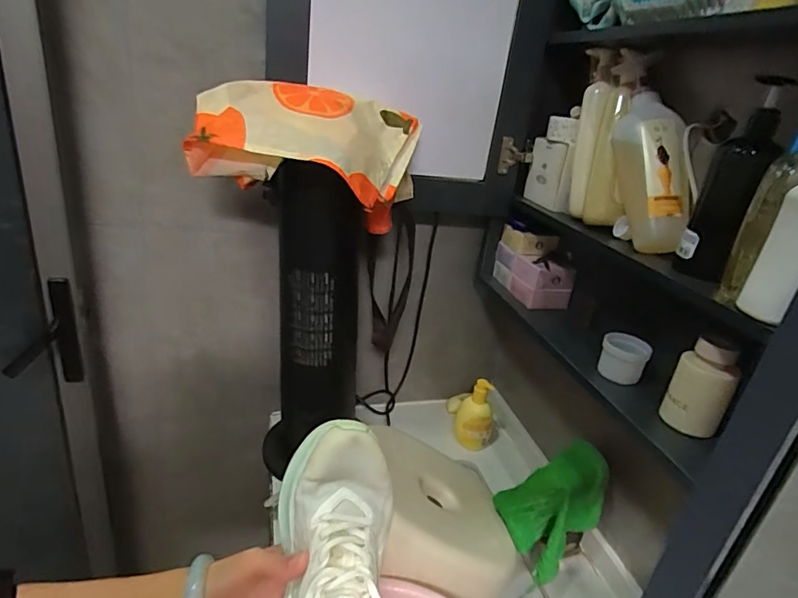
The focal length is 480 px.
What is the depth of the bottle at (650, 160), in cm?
63.0
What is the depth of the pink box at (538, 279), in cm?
88.0
